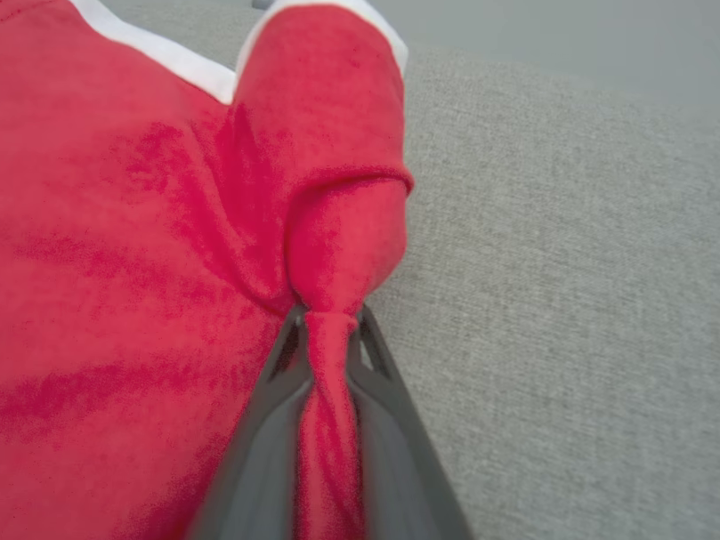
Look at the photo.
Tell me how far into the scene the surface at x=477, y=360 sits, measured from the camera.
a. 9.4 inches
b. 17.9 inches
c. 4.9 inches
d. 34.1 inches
c
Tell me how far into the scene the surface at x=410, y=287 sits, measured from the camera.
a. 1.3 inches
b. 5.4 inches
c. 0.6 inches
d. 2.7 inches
b
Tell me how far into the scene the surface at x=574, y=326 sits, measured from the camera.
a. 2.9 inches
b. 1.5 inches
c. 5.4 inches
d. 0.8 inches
c
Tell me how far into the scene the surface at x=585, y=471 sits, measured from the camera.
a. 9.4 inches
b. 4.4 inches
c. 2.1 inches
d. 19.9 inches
b
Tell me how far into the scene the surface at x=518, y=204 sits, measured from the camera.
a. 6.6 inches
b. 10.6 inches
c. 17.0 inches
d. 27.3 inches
a
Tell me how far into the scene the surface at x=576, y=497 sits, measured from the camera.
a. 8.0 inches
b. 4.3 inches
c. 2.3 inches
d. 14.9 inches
b
